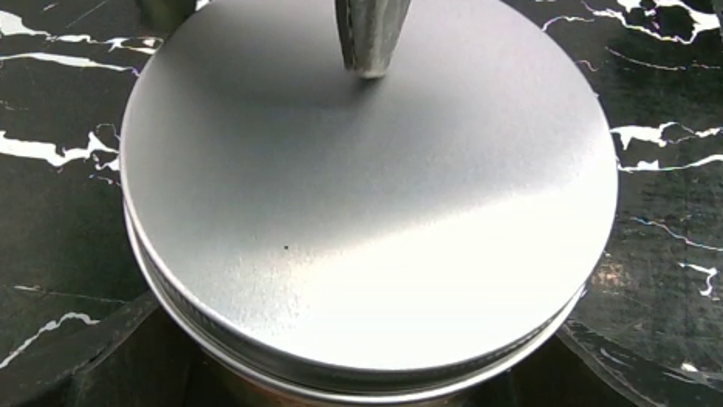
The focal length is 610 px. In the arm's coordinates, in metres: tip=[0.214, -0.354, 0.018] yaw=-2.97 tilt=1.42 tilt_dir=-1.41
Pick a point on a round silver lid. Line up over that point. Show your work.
Round silver lid: at (387, 229)
Going straight down, the gripper lands at: (356, 305)
Gap right in the picture ≈ 0.001 m
Gap up in the picture ≈ -0.015 m (measured parallel to the ground, though from here the point appears above the landing spot)
Picture right, in the arm's axes = (cos(yaw), sin(yaw)) = (cos(-2.97), sin(-2.97)) = (-0.985, -0.171)
Picture up, in the arm's axes = (-sin(yaw), cos(yaw)) = (0.171, -0.985)
Move = gap right × picture right + gap up × picture up = 0.001 × (-0.985, -0.171) + (-0.015) × (0.171, -0.985) = (-0.004, 0.015) m
Target = tip + move = (0.214, -0.354) + (-0.004, 0.015) = (0.210, -0.339) m
Distance to move = √((-0.004)² + 0.015²) = 0.016 m
Lined up before moving (within 0.02 m)? 0.016 < 0.02, so yes
